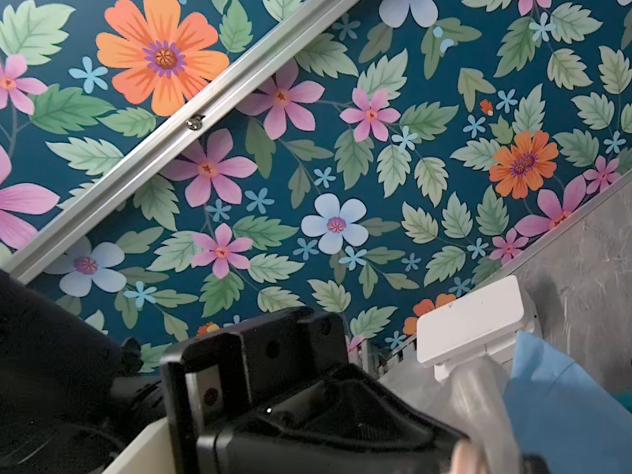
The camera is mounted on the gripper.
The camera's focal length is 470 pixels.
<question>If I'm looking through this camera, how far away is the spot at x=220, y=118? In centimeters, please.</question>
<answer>59.9 centimeters.</answer>
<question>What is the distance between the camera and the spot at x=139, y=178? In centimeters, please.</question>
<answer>61.0 centimeters.</answer>
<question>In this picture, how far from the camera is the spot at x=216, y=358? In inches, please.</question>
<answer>7.9 inches.</answer>
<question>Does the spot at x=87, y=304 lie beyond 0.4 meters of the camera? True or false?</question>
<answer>True.</answer>
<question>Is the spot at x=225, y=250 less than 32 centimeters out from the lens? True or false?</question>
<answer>False.</answer>
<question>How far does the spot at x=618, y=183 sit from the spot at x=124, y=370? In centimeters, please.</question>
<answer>60.1 centimeters.</answer>
